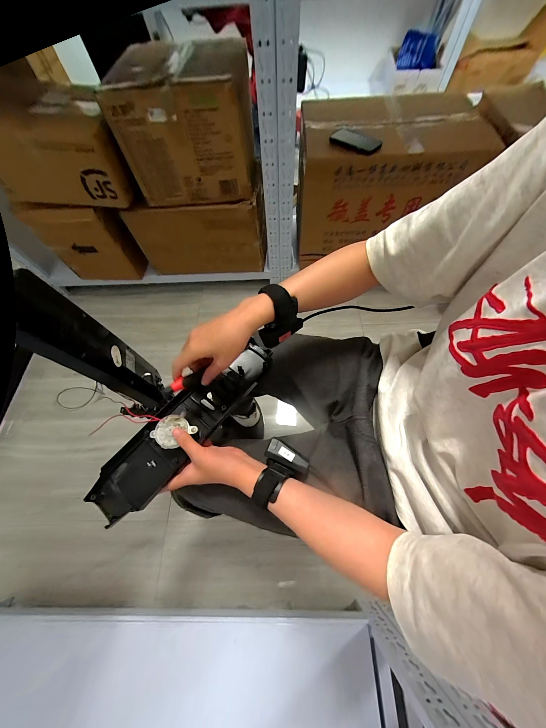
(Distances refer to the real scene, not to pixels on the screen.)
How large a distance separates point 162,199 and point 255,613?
1.32 m

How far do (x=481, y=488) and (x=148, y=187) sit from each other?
3.750 ft

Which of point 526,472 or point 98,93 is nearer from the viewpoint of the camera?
point 526,472

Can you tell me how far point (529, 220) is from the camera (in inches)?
8.52

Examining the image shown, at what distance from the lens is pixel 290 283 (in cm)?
35.5

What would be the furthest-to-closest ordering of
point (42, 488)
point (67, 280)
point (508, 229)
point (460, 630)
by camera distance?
point (67, 280) > point (42, 488) > point (508, 229) > point (460, 630)

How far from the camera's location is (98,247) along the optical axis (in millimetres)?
1011

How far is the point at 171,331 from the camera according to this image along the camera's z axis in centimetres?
120.3

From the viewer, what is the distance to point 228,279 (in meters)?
1.20

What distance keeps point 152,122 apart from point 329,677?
1.53 metres

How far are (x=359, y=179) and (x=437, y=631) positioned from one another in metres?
1.00

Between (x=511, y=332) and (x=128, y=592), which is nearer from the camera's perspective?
(x=511, y=332)

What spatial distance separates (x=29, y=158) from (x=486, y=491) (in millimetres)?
1290

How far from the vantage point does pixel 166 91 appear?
2.159ft

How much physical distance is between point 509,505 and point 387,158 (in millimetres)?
917

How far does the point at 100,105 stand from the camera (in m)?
0.69

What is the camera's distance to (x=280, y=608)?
0.71 meters

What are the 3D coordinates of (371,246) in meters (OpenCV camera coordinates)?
(0.137, -0.163, 0.343)

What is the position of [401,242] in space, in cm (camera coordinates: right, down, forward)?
(16.1, -15.2, 31.0)

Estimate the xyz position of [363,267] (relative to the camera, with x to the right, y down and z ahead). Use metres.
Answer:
(0.131, -0.139, 0.358)

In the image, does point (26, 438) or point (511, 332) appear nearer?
point (511, 332)

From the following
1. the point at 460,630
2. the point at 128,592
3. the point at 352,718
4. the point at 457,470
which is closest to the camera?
the point at 460,630

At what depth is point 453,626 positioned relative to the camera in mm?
206
